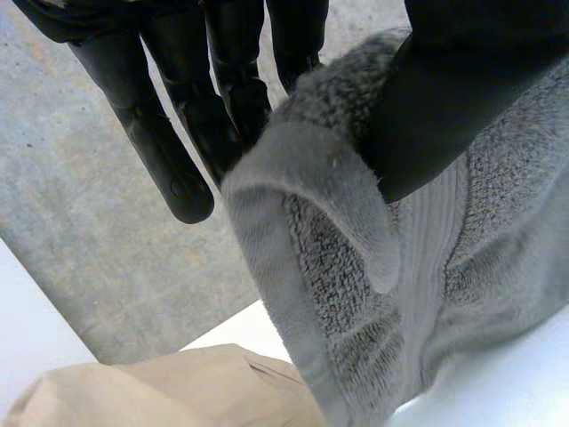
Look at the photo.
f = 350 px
For this image, is the spot at (91, 313) less than 40 inches away from the camera? -> Yes.
Need depth of the spot at (87, 293) from the camera. Measure in inches. -> About 25.2 inches.
Along the viewing direction, how far away is the spot at (194, 352) (inches)? -> About 19.5 inches.
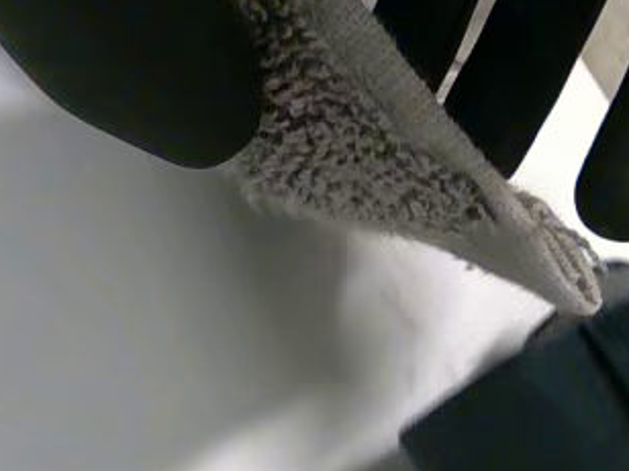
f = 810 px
For this image, is the spot at (135, 400) less than 3.3 inches away from the camera? -> No.
Need depth of the spot at (413, 308) from the camera. Measure in inches. -> About 9.1 inches.
Along the viewing direction, how far away is the spot at (9, 239) (inches)? -> About 5.8 inches.
